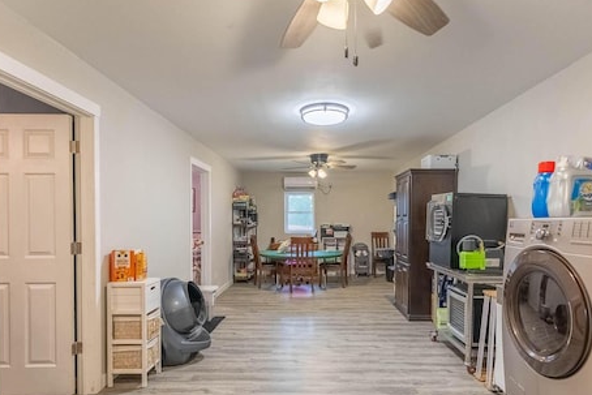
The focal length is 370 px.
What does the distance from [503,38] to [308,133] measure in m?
2.63

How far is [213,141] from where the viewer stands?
5162mm

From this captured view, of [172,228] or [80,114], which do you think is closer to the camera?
[80,114]

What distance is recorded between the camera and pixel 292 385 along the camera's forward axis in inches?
105

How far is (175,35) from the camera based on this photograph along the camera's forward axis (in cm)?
224

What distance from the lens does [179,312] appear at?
332 centimetres

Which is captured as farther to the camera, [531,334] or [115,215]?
[115,215]

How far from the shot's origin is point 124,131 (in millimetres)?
3188

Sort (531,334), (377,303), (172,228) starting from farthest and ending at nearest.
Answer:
1. (377,303)
2. (172,228)
3. (531,334)

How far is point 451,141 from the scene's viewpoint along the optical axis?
15.6 feet

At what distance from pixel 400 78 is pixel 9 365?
3.49 metres

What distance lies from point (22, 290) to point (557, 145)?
400 centimetres

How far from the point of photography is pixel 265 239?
335 inches

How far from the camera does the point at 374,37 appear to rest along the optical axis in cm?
213

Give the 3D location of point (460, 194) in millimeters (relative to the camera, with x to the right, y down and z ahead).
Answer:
(1616, -19, 3499)

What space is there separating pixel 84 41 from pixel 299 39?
141cm

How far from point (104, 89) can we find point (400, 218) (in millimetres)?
3688

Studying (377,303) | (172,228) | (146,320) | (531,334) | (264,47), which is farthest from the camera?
(377,303)

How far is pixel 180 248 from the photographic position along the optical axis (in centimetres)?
445

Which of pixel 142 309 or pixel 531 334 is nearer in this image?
pixel 531 334

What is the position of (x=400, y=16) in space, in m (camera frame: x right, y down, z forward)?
(0.45, -0.77, 1.59)

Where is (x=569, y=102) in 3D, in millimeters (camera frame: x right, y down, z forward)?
(1956, -676, 2559)

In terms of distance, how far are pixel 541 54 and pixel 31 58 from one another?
10.1 ft
